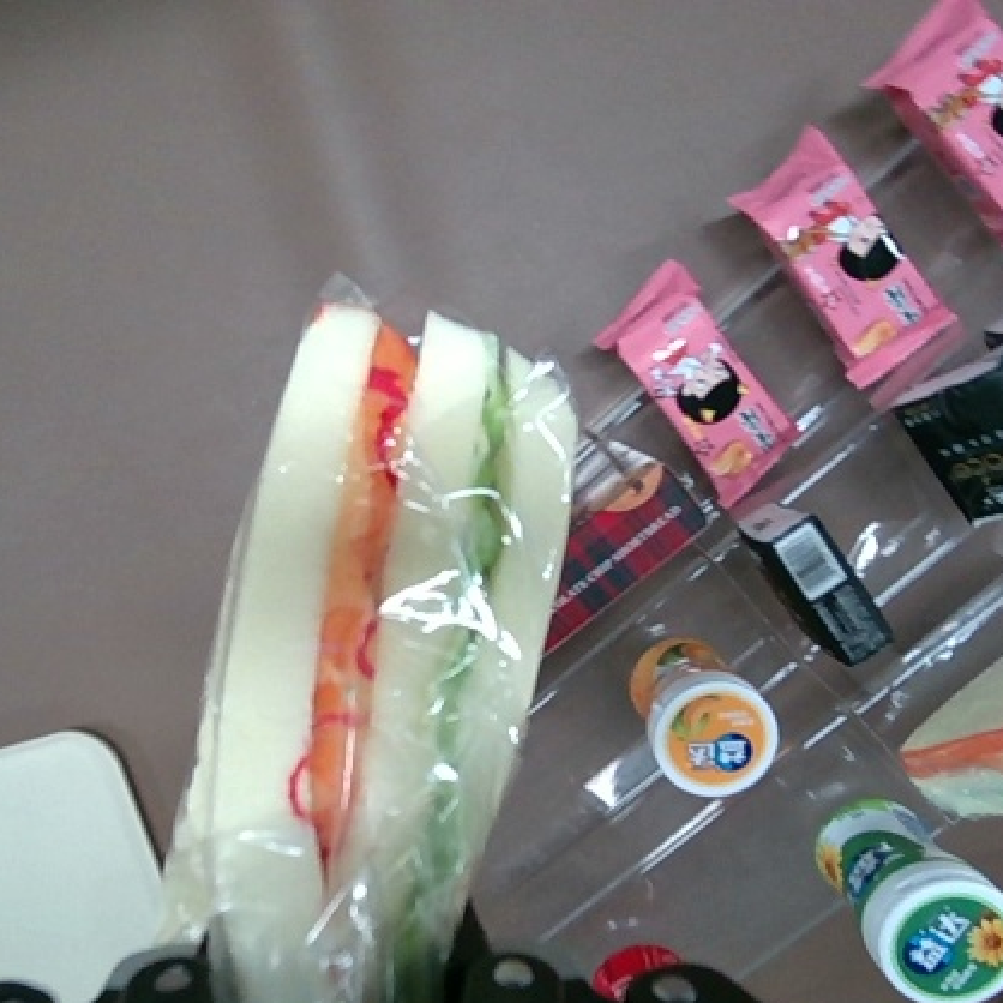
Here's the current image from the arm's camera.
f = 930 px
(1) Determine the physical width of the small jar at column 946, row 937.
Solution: Somewhere near 51mm.
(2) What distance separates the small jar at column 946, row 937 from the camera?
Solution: Somewhere near 351mm.
